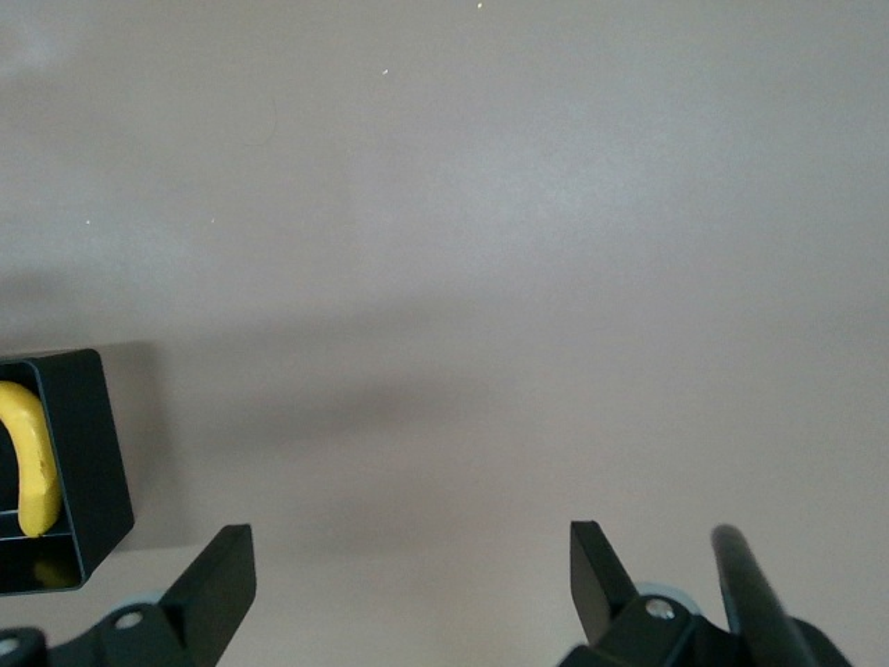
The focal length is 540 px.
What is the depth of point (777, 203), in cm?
55.2
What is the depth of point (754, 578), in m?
0.138
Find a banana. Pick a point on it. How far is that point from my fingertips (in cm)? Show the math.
Where the fingertips would meet: at (412, 531), depth ≈ 16.4 cm
Banana: at (22, 417), depth ≈ 52.7 cm
Forward = object depth - fingertip depth = 52.7 - 16.4 = 36.3 cm
Right of the fingertips ≈ -41.0 cm
Down from the fingertips ≈ 2.1 cm
Total distance = √(forward² + right² + down²) = √(36.3² + (-41.0)² + 2.1²) = 54.8 cm
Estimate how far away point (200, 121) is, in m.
0.555
